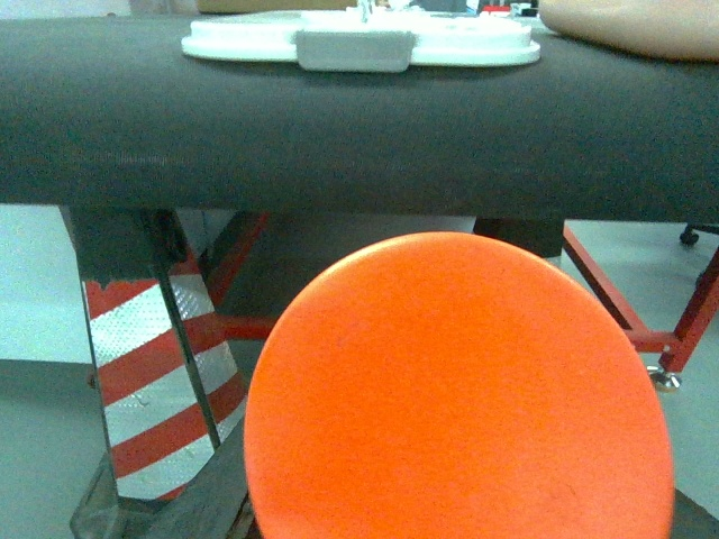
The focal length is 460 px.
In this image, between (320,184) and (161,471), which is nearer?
(320,184)

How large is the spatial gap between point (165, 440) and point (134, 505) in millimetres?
171

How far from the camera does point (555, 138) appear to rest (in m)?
0.223

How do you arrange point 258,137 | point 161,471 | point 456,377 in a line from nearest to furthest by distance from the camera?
1. point 456,377
2. point 258,137
3. point 161,471

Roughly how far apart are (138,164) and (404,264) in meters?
0.207

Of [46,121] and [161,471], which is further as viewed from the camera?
[161,471]

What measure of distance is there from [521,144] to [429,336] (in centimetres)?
18.8

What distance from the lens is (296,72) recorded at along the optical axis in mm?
238

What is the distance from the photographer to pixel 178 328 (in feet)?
1.879

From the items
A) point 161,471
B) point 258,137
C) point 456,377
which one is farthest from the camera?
point 161,471

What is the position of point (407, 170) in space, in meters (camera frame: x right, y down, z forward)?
(0.019, -0.055, 0.221)

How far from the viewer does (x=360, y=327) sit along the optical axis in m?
0.065

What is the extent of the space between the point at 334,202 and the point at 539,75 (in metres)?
0.135

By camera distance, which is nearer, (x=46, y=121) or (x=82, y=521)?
(x=46, y=121)

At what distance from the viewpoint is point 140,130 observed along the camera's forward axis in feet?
0.737

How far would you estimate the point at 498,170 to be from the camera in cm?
22.3

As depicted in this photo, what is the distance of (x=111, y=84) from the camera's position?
0.242 meters

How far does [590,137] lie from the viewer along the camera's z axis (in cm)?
22.4

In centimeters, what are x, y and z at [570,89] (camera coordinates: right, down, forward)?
(10.7, -10.2, 23.8)

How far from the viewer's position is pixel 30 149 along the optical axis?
0.224m

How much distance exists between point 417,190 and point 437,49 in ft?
0.250

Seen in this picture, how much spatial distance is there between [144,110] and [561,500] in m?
0.246

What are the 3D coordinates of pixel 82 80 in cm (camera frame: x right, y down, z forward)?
(-15.4, -11.0, 24.5)
